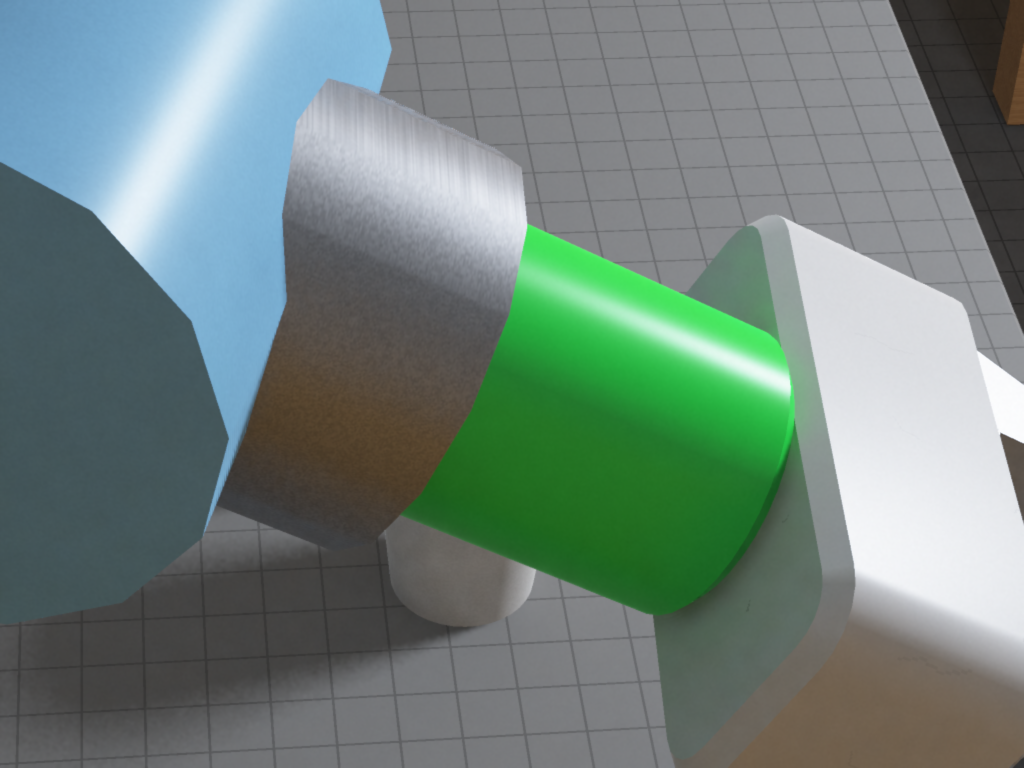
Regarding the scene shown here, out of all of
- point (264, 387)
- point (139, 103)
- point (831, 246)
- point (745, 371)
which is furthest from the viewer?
point (831, 246)

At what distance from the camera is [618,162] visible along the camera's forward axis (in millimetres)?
1099

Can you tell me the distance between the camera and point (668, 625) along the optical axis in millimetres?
470

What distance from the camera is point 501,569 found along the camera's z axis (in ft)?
2.89

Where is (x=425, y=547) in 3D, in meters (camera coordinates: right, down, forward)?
(-0.028, 0.052, 0.873)

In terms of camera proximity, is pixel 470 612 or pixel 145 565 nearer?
pixel 145 565

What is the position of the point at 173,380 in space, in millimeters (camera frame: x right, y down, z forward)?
(-47, 0, 380)

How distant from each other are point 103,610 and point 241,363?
0.52 metres

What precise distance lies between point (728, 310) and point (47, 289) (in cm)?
16.0

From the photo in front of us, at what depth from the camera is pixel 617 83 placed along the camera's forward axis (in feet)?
3.74

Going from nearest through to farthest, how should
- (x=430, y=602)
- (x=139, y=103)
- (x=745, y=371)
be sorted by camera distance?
(x=139, y=103)
(x=745, y=371)
(x=430, y=602)

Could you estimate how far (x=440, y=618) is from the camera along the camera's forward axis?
0.90m

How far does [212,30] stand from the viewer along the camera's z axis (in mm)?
402

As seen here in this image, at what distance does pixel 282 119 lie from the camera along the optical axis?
16.08 inches

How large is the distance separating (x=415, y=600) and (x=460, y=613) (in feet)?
0.05

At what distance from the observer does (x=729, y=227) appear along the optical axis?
1.07m

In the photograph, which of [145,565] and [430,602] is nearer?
[145,565]

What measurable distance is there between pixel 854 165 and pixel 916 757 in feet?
2.24

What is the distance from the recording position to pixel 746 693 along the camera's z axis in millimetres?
437

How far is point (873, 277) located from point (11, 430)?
0.18 meters

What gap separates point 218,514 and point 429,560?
9.3cm

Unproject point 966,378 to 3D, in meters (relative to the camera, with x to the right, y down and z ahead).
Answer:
(0.082, -0.001, 0.493)
